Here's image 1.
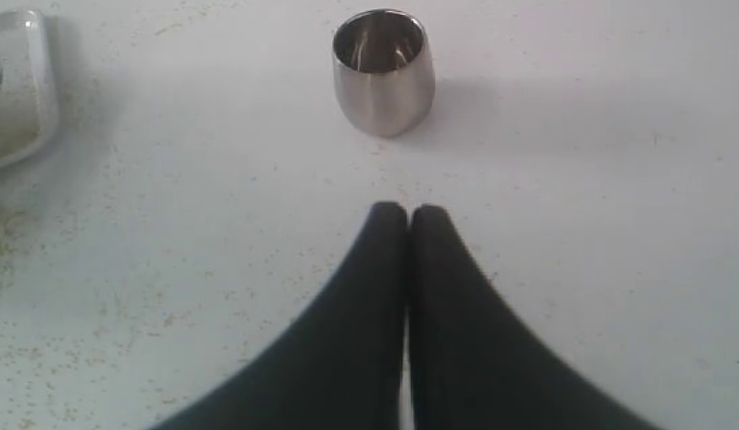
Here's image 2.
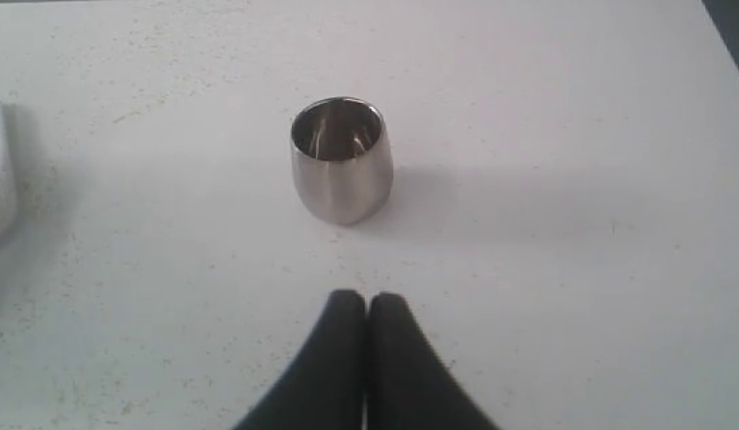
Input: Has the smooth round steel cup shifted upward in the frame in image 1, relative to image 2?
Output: Yes.
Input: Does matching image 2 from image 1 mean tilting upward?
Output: Yes.
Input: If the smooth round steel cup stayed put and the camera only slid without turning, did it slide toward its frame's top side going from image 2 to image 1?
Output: No.
